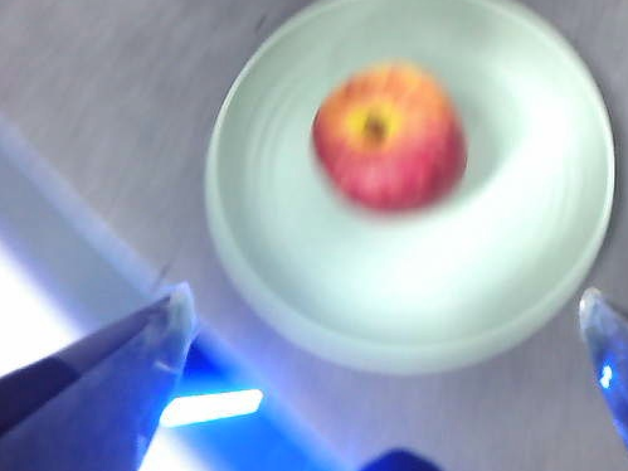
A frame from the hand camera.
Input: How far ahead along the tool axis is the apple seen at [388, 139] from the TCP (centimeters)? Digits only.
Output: 11.6
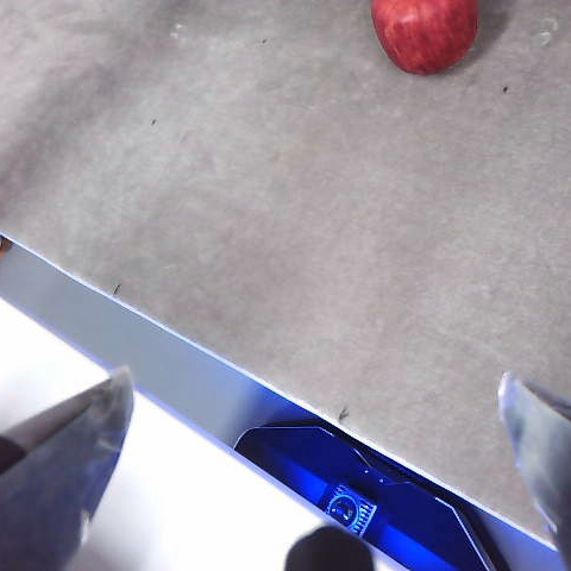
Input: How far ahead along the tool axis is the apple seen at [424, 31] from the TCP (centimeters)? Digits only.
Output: 27.3
